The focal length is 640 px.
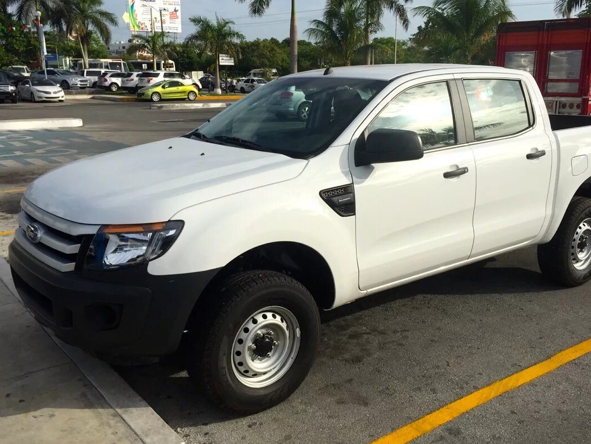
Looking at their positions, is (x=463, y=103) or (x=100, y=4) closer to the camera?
(x=463, y=103)

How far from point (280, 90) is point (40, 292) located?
2.21m

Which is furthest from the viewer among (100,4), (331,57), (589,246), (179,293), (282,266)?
(100,4)

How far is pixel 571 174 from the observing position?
495cm

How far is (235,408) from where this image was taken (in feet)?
11.1

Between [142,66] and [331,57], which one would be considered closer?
[331,57]

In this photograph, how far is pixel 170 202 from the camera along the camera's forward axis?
3101 millimetres

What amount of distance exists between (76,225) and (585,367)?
3.15 m

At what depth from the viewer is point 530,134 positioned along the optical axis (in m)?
4.70

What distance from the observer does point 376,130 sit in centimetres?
369

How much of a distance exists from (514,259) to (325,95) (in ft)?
9.87

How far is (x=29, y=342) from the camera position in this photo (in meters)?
4.20

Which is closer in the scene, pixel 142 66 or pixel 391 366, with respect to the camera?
pixel 391 366

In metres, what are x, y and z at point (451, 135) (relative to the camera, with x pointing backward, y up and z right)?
(-4.23, 0.58, 1.04)

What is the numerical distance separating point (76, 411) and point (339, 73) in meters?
2.75

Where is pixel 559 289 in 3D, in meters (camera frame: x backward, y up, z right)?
(-5.37, -0.57, 2.25)

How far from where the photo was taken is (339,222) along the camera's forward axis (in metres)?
3.59

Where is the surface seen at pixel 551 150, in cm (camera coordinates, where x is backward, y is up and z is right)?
(-476, 54, 193)

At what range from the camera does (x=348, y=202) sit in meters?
3.62

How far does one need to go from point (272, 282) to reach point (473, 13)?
27487 millimetres

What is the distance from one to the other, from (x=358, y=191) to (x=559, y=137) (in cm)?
211

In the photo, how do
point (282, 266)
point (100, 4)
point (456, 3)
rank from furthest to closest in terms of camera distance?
1. point (100, 4)
2. point (456, 3)
3. point (282, 266)

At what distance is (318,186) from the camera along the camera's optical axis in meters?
3.51
